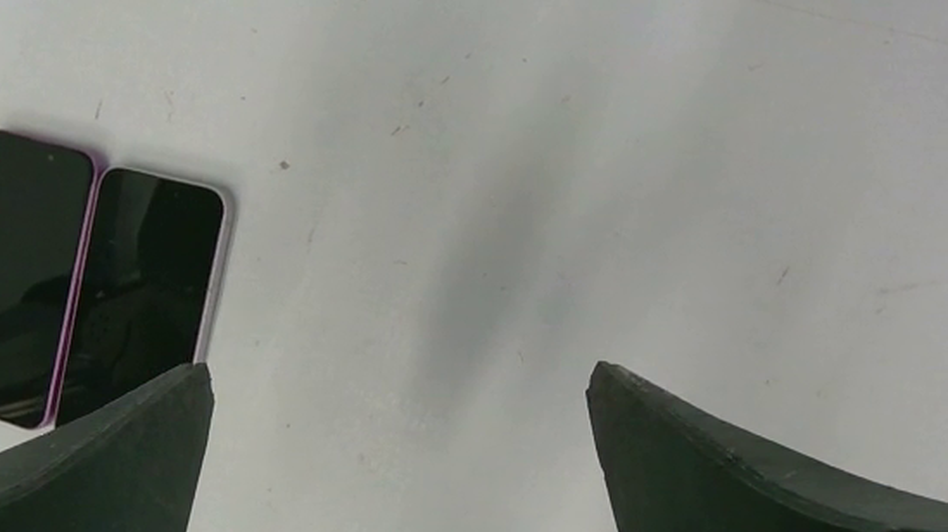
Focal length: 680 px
**Quick one: lateral offset from the jaws to the black phone at x=33, y=185 (cm)?**
18.7 centimetres left

